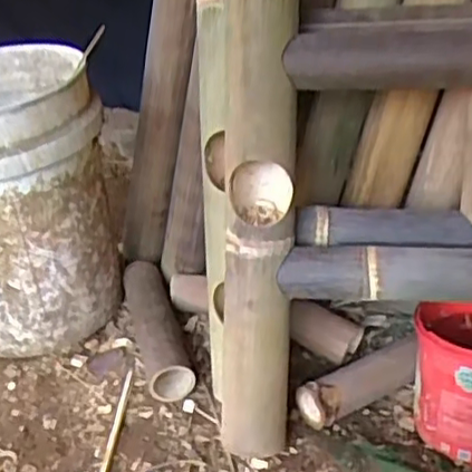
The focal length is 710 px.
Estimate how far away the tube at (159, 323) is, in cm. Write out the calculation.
Edges: (139, 260), (176, 402)
Actual size ≈ 20.9 cm
Size in pixels = √((176 − 139)² + (402 − 260)²) = 147 px
Depth = focal length × actual size ÷ size in pixels = 710 × 20.9 ÷ 147 = 100.9 cm
